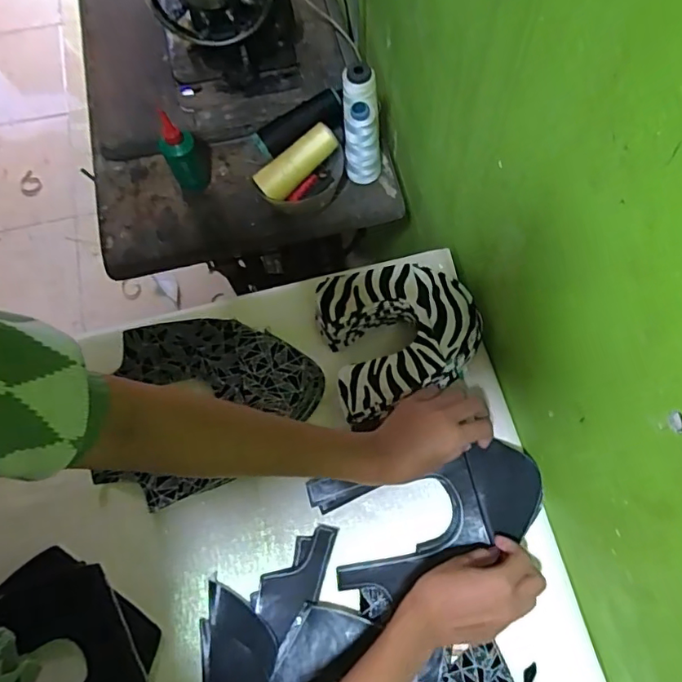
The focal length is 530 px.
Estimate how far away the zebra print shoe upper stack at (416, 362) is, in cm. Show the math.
Edge pixels: (317, 324), (483, 324)
Physical size ≈ 18.3 cm
Apparent size = 483 − 317 = 166 px
Depth = focal length × physical size ÷ apparent size = 530 × 18.3 ÷ 166 = 58.4 cm
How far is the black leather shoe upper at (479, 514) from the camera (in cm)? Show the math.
Edge pixels: (337, 568), (542, 502)
Physical size ≈ 22.2 cm
Apparent size = √((542 − 337)² + (568 − 502)²) = 215 px
Depth = focal length × physical size ÷ apparent size = 530 × 22.2 ÷ 215 = 54.7 cm
